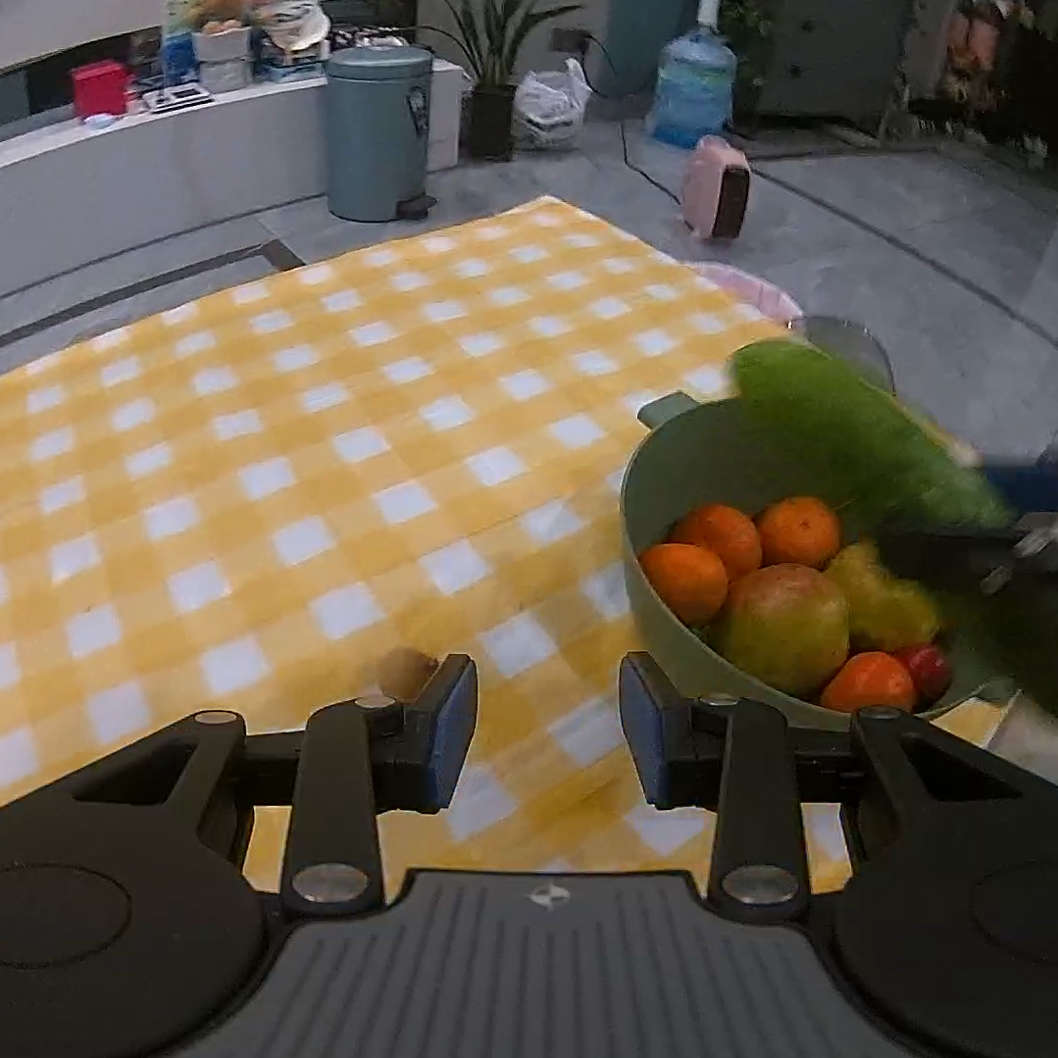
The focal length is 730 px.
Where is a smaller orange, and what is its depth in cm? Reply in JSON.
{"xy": [689, 579], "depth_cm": 31.5}
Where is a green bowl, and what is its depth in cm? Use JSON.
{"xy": [700, 455], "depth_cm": 37.4}
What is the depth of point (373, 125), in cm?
146.9
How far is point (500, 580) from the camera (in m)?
0.375
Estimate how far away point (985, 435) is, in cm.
128.4
